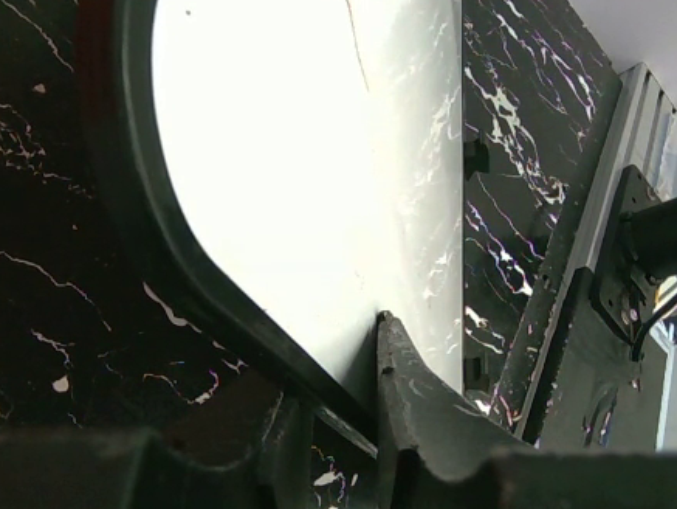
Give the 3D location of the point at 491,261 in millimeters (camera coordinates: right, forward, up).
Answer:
(106, 415, -5)

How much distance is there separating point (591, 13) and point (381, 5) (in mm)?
651

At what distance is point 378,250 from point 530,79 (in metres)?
0.441

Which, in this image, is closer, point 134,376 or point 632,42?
point 134,376

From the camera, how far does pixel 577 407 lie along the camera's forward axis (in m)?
0.418

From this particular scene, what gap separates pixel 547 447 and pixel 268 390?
33.4cm

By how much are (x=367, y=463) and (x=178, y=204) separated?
0.262 meters

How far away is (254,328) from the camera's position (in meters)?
0.081

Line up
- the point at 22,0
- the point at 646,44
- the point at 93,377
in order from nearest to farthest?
the point at 93,377 → the point at 22,0 → the point at 646,44

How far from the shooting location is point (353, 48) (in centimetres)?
13.8

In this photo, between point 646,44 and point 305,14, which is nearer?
point 305,14

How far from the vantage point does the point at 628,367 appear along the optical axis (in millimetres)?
470

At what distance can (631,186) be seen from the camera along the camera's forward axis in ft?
1.852

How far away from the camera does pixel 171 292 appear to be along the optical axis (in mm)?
68

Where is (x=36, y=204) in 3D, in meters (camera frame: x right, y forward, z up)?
(-0.121, 0.243, 0.020)

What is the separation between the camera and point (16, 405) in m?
0.216

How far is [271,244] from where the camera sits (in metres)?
0.087

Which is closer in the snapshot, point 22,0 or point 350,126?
point 350,126

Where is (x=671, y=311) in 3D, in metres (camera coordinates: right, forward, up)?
(0.306, 0.546, -0.052)

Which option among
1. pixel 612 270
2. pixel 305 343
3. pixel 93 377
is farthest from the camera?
pixel 612 270

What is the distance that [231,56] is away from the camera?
0.076m

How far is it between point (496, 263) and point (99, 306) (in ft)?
0.880

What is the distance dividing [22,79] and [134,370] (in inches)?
5.18
